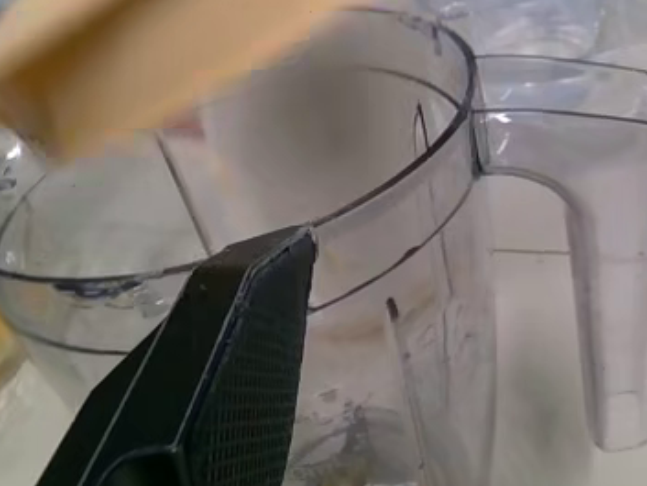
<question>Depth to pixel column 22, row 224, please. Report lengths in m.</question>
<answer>It's roughly 0.183 metres from the lens.</answer>
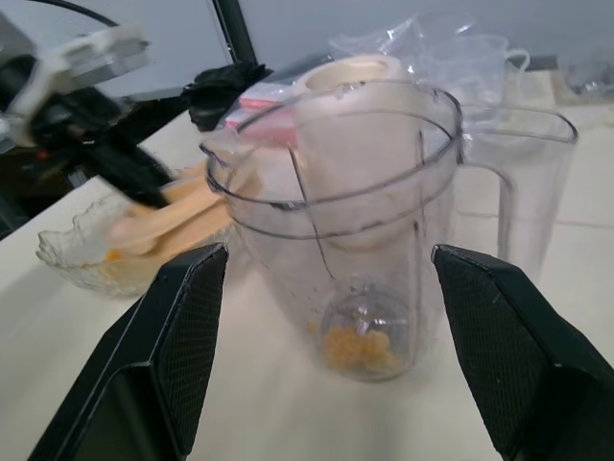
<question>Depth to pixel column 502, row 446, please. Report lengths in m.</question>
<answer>It's roughly 0.069 metres from the lens.</answer>
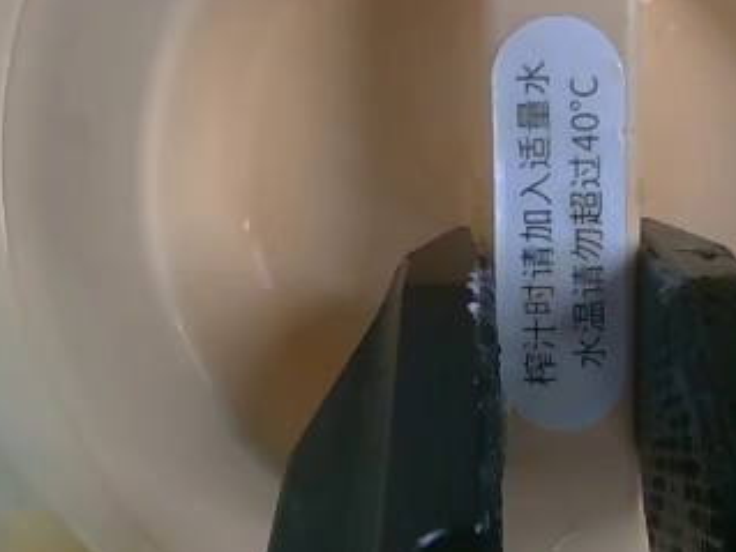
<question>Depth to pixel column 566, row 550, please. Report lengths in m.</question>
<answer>It's roughly 0.096 metres from the lens.</answer>
